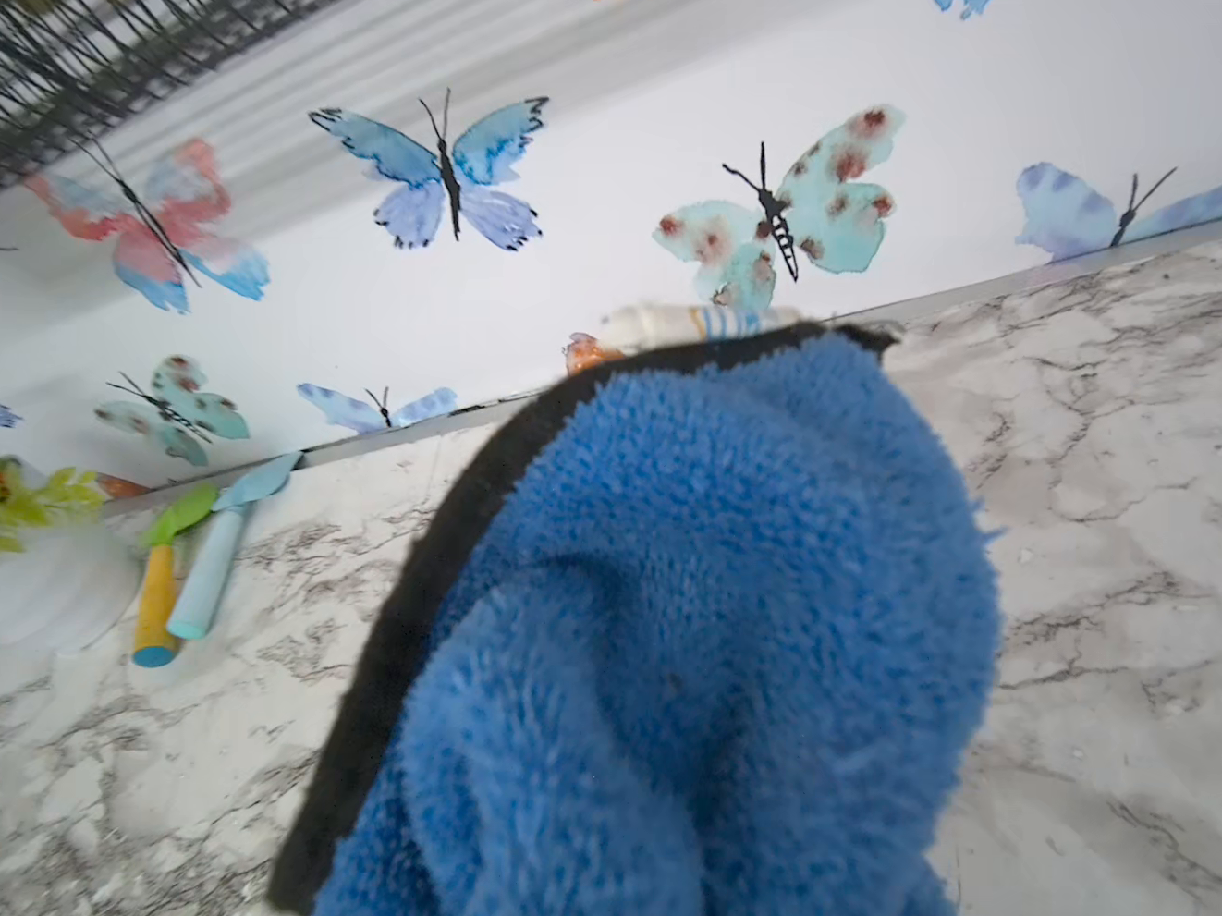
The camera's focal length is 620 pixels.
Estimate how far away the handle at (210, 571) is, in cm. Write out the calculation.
True size ≈ 11.3 cm
Endpoints: (183, 638), (238, 505)
Size in pixels = √((238 − 183)² + (638 − 505)²) = 144 px
Distance = focal length × true size ÷ size in pixels = 620 × 11.3 ÷ 144 = 48.7 cm
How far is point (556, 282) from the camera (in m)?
0.44
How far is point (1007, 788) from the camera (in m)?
0.25
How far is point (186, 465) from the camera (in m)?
0.61
